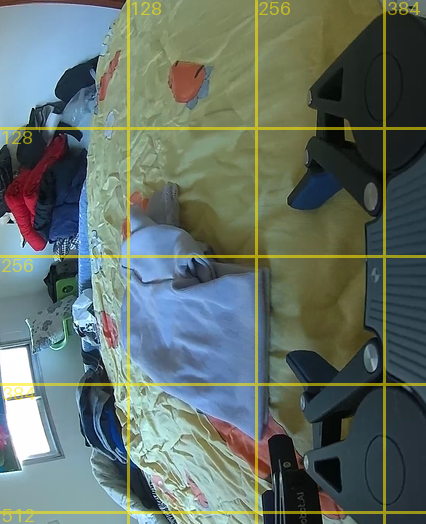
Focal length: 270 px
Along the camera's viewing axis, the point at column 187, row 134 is 24 cm out.
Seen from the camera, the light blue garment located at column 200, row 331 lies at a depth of 23 cm.
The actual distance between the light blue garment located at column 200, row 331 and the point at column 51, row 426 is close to 219 cm.
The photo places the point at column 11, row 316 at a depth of 210 cm.
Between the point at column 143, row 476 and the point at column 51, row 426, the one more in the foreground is the point at column 143, row 476.
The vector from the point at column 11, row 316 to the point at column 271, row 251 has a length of 284 cm.
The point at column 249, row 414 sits 19 cm from the camera.
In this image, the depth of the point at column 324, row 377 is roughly 10 cm.
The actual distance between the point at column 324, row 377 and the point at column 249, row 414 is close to 11 cm.
